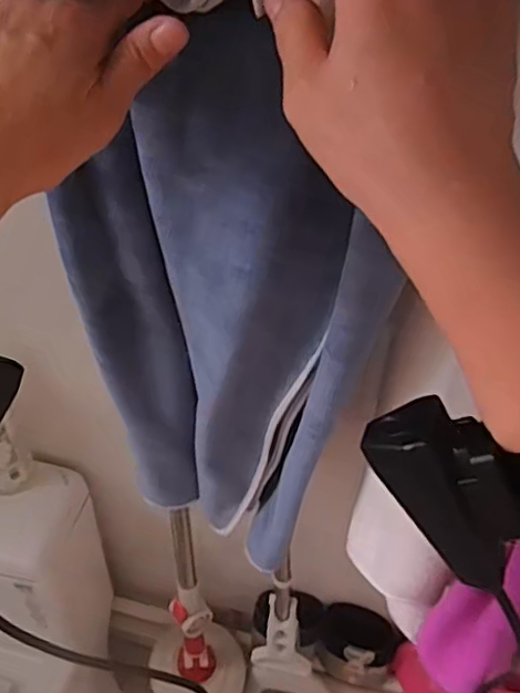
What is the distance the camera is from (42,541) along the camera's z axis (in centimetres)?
91.2

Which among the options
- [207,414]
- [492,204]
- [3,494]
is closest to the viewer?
[492,204]

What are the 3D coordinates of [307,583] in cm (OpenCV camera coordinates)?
(7.2, 39.4, 111.0)

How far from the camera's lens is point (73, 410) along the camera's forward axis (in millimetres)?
1005

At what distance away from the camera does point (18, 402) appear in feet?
3.131

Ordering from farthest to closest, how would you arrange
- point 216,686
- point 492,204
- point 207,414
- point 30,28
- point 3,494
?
point 216,686
point 3,494
point 207,414
point 30,28
point 492,204

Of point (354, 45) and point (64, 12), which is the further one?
point (64, 12)

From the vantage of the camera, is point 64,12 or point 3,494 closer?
point 64,12

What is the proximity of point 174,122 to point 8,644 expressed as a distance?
99.9 cm

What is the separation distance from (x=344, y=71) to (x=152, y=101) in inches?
5.69

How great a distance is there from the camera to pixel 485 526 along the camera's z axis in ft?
0.818

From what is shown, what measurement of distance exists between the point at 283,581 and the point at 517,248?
0.752 metres

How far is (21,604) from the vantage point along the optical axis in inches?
36.56

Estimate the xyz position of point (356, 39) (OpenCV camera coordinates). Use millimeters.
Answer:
(32, -105, 227)

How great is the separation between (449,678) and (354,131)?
41.2 cm

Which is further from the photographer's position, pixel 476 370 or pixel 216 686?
pixel 216 686

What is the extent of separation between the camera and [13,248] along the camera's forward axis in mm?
870

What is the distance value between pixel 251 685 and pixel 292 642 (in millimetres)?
257

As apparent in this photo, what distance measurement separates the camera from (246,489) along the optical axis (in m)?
0.643

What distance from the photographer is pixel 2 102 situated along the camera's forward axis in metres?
0.257

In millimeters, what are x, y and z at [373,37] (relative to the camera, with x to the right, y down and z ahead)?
(37, -104, 225)

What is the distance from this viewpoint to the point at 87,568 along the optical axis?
1032 mm

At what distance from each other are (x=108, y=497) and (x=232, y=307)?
28.00 inches
